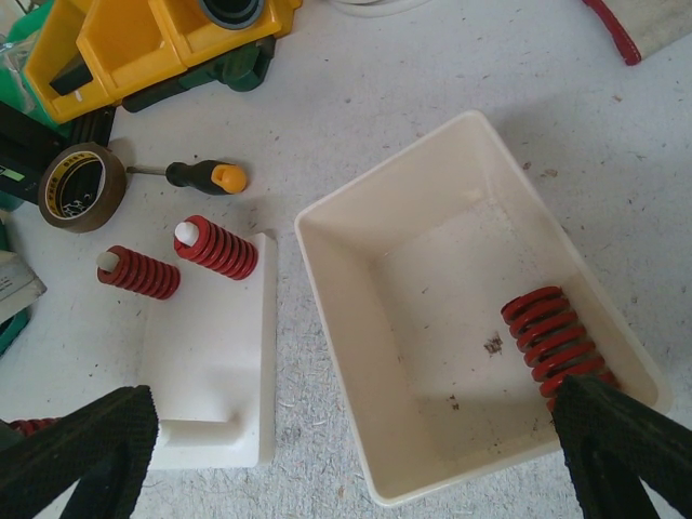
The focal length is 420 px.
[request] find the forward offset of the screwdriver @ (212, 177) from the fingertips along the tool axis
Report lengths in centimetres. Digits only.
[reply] 26.3
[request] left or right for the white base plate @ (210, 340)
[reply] left
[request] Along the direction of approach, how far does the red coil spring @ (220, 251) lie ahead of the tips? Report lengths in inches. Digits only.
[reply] 6.9
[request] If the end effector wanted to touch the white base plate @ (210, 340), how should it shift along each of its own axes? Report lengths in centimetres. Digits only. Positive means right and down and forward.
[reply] (-9.9, 11.6, 17.0)
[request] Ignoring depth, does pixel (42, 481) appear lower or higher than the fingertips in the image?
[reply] Lower.
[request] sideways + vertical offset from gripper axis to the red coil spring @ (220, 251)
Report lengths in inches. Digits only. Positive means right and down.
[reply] (-3.4, 1.9)
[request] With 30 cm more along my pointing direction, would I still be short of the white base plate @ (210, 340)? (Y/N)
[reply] N.
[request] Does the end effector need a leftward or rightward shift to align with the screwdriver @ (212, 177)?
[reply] left
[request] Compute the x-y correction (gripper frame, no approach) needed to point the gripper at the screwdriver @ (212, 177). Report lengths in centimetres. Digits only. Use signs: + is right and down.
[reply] (-11.3, 2.4)
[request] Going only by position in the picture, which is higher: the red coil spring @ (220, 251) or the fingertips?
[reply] The red coil spring @ (220, 251).
